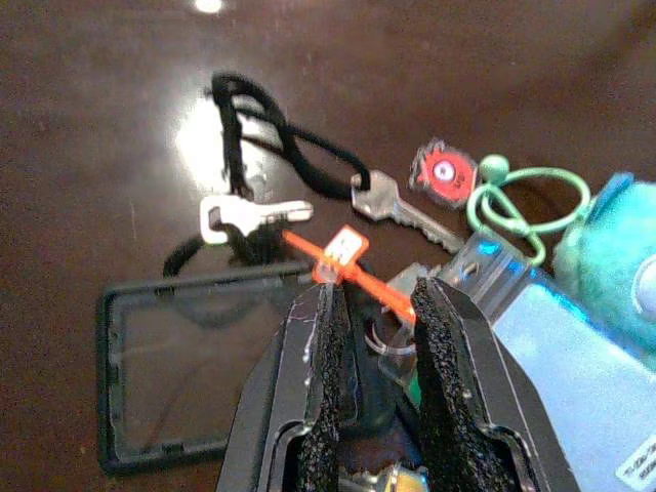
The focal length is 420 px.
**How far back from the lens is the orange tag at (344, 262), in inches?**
6.3 in.

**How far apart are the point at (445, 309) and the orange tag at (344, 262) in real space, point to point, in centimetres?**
7.3 cm.

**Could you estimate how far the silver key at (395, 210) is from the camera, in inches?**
7.4 in.

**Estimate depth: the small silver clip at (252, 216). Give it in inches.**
6.9 in.

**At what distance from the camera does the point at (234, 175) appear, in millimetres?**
181 mm.

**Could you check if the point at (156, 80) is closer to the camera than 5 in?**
No.

